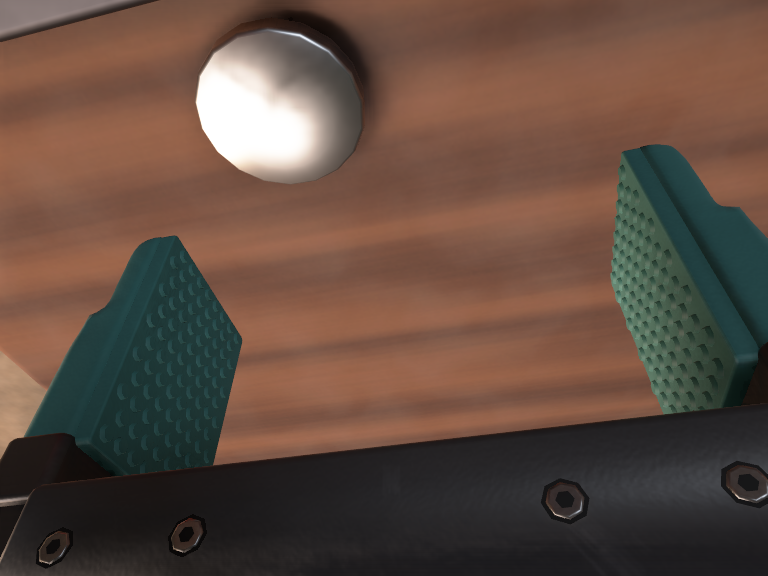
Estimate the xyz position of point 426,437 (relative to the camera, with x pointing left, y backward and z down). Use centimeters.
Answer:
(-2.6, -34.7, 9.2)

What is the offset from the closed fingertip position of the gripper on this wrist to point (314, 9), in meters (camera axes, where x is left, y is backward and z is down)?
(0.025, -0.039, -0.077)

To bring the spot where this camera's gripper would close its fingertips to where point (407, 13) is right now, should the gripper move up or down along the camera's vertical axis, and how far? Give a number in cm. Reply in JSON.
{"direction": "up", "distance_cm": 7.7}

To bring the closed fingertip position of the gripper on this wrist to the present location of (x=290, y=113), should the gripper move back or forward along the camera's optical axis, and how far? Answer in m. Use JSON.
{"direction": "forward", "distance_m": 0.048}

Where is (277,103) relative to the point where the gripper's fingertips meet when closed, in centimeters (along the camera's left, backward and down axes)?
(3.8, -4.6, -5.1)

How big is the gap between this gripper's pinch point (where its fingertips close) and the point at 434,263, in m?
0.114

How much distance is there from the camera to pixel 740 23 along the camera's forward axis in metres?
0.172

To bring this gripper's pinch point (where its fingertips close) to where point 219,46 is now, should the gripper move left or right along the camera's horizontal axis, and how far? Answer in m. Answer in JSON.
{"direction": "left", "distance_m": 0.054}

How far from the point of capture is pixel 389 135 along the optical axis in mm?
200

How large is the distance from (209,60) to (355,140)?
52 mm

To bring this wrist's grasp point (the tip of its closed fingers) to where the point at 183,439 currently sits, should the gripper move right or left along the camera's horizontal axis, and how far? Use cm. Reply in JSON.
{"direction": "left", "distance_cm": 4.5}

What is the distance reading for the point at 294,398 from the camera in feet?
1.041

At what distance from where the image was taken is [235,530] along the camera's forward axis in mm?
65

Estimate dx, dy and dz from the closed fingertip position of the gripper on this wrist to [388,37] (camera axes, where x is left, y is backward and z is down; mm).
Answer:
(3, -45, -72)

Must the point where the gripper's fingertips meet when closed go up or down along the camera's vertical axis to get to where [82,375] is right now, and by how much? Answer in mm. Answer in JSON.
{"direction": "down", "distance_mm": 22}

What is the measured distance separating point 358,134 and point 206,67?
52 mm

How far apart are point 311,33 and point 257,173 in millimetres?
52

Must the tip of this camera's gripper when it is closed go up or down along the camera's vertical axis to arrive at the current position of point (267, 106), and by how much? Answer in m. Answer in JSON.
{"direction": "up", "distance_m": 0.051}

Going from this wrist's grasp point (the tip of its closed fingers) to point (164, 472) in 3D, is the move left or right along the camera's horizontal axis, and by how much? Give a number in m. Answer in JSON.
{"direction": "left", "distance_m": 0.033}

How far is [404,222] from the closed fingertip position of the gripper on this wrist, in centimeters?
9.9
